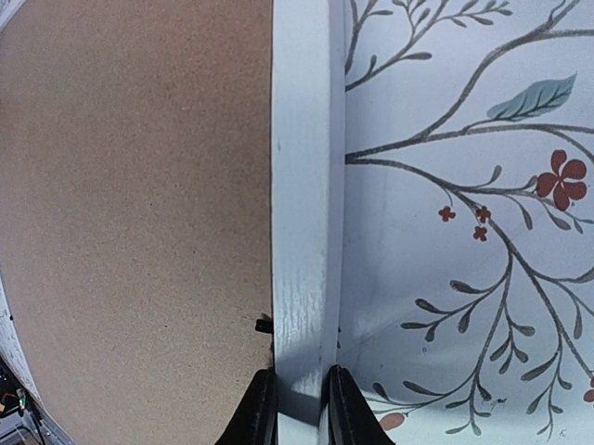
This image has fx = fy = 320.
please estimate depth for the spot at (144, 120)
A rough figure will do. The camera is 10 cm from the spot at (144, 120).
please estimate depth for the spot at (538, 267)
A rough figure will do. The camera is 7 cm from the spot at (538, 267).
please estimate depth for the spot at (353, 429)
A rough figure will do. The camera is 6 cm from the spot at (353, 429).
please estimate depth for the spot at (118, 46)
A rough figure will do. The camera is 10 cm from the spot at (118, 46).
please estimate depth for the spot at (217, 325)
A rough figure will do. The camera is 10 cm from the spot at (217, 325).
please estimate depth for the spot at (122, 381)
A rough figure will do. The camera is 14 cm from the spot at (122, 381).
